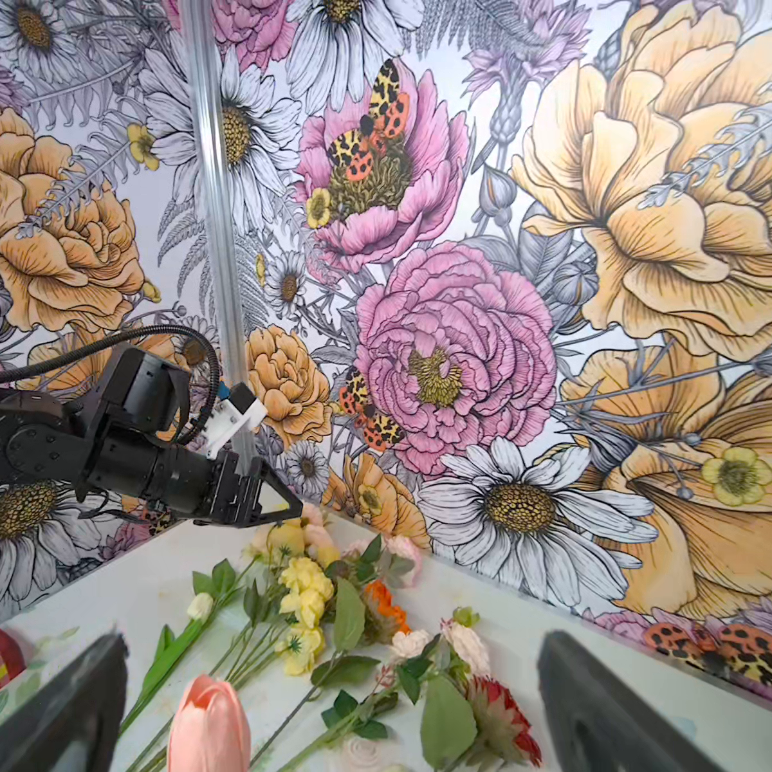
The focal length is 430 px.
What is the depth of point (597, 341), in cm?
54.3
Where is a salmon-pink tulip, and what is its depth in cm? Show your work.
Pixel: (208, 738)
Edges: (172, 723), (248, 723)
Size in pixels = 248 - 172 = 76 px
Physical size ≈ 3.2 cm
Distance from the camera = focal length · physical size / size in pixels = 430 · 3.2 / 76 = 18.1 cm
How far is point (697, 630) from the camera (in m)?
0.56
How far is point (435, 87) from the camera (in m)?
0.58
